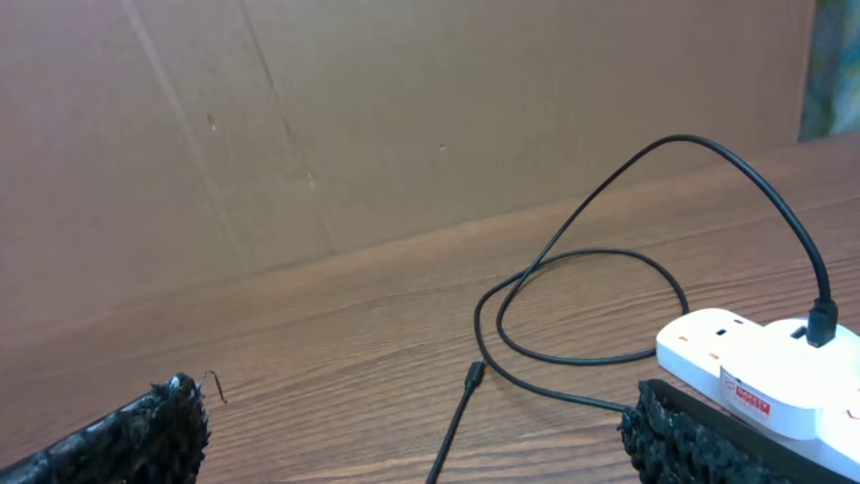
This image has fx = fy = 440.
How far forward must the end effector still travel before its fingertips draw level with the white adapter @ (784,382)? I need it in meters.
Around 0.101 meters forward.

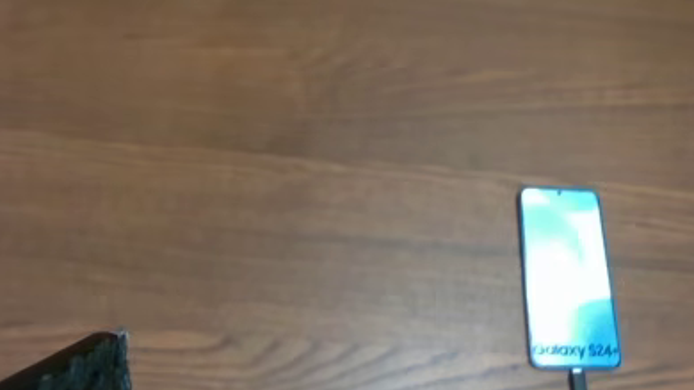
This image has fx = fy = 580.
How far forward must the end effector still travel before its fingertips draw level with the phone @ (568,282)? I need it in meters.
Around 0.328 meters forward.

